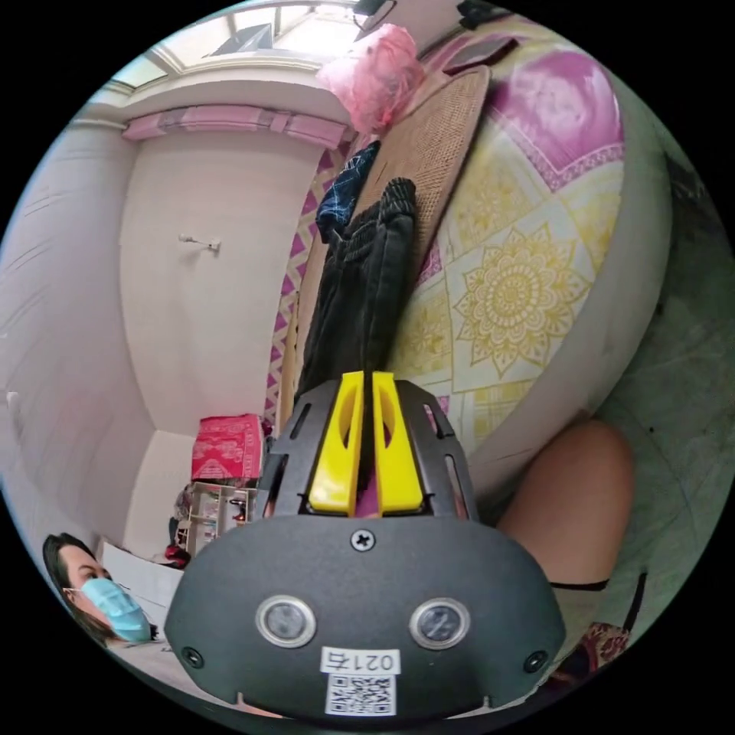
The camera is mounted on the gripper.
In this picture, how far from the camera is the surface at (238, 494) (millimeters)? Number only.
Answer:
2159
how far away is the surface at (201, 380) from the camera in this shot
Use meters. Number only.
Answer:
2.132
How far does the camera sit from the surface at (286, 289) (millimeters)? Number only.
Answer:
1820
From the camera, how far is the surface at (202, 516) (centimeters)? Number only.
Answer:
177.2
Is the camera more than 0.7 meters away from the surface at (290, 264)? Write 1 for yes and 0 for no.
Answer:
1
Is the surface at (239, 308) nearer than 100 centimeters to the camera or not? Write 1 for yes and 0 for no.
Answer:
0
